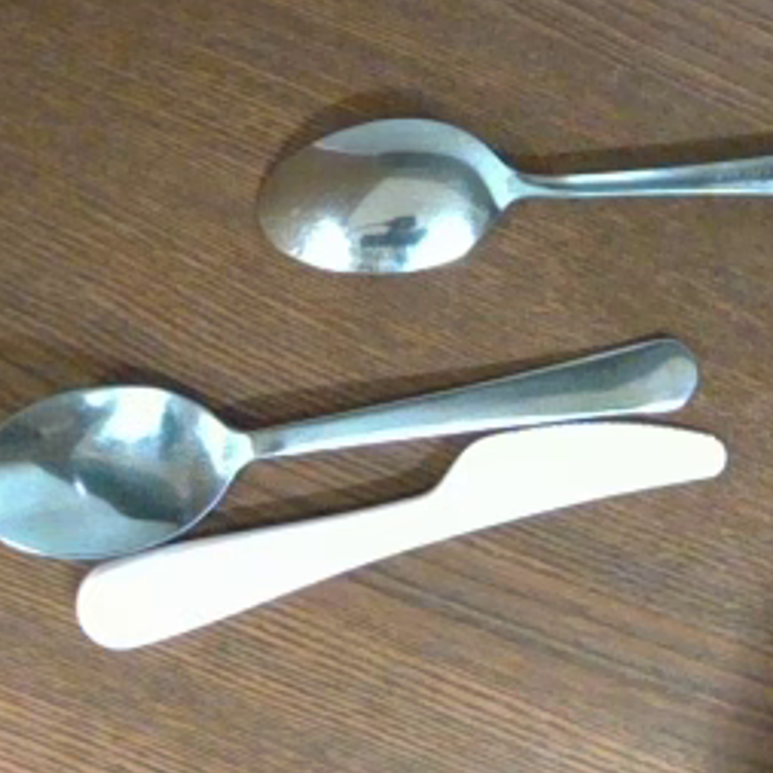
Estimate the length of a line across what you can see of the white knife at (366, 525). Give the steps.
Actual span ≈ 16.6 cm
Endpoints: (76, 612), (686, 431)
Span in pixels = √((686 − 76)² + (612 − 431)²) = 636 px
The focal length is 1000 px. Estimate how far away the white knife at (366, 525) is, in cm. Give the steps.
Distance from the camera = focal length × actual span ÷ span in pixels = 1000 × 16.6 ÷ 636 = 26.1 cm
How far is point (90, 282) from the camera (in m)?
0.259
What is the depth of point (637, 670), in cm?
26.0
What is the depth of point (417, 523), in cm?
25.7
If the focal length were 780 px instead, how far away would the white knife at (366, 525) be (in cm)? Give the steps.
Distance from the camera = focal length × actual span ÷ span in pixels = 780 × 16.6 ÷ 636 = 20.4 cm
